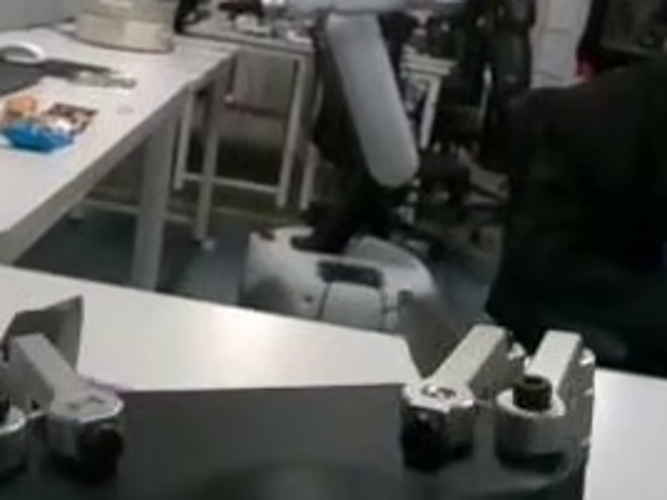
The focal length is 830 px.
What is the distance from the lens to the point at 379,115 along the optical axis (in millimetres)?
2266

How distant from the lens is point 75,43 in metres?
2.11

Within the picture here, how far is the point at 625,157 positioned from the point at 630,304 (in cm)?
20.4

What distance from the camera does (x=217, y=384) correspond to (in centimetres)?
51.0

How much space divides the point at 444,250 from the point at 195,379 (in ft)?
10.44

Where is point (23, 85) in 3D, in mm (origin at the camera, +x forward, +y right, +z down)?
(1359, -532, -281)

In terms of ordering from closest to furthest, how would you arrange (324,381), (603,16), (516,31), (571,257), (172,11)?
(324,381), (571,257), (603,16), (172,11), (516,31)

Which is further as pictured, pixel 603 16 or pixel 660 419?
pixel 603 16

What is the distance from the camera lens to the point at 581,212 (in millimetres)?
1163

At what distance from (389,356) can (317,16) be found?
1577 millimetres

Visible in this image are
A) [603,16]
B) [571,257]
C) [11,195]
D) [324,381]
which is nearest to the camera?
[324,381]

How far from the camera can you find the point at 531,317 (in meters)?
1.17

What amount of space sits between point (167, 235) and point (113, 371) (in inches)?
111.03

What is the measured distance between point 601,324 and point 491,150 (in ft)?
9.62

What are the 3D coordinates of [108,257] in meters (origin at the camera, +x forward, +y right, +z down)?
(2.944, -0.820, 0.026)

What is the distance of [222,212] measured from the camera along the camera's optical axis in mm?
3677

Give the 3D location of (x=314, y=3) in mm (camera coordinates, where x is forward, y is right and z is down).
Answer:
(1994, -48, -605)

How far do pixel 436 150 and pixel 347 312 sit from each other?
1.96 metres

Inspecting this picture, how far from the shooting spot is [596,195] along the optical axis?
1154 millimetres

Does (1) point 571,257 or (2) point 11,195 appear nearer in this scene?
(2) point 11,195

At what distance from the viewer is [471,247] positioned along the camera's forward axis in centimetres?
374.7

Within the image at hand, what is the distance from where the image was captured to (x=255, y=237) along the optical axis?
2494 millimetres
